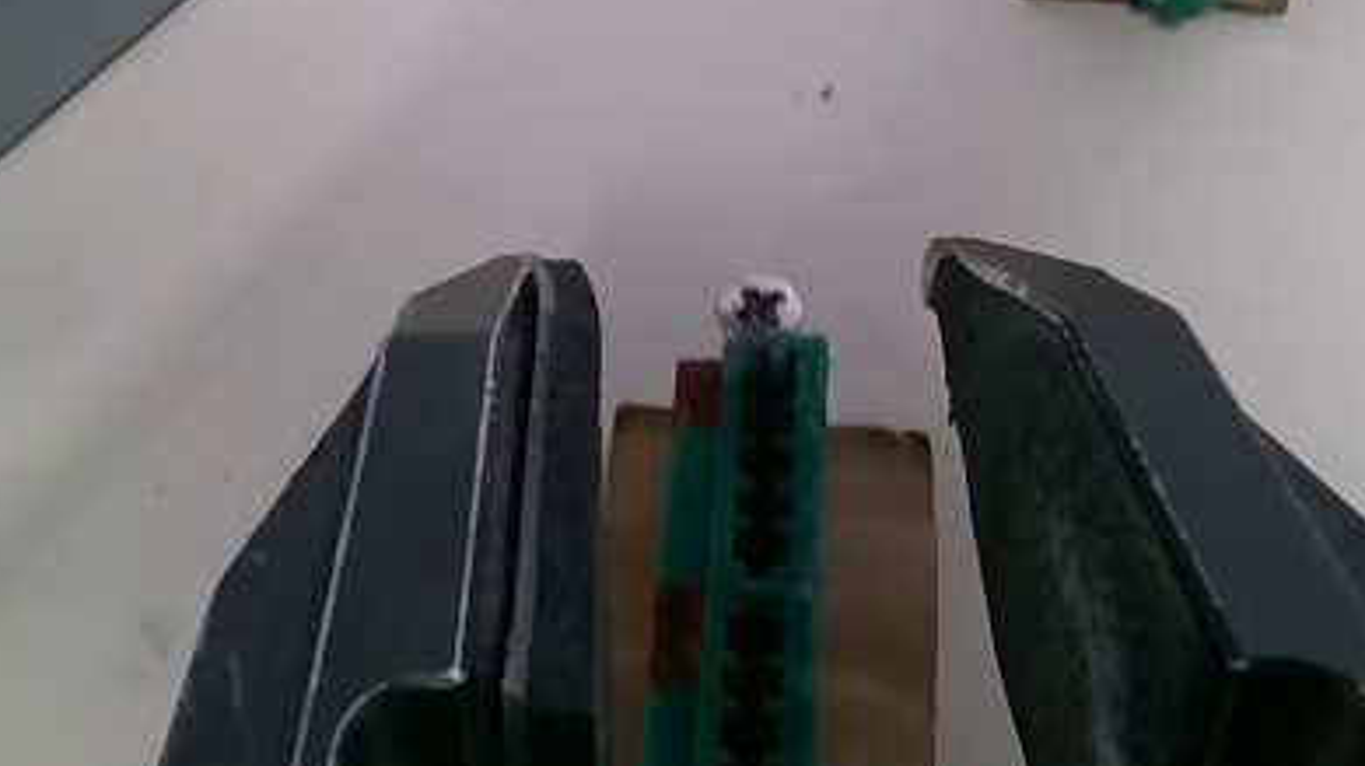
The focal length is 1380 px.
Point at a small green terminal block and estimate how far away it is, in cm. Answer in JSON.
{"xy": [733, 757], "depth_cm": 8.8}
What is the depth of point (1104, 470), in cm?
7.0
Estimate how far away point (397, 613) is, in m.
0.062
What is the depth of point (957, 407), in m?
0.098
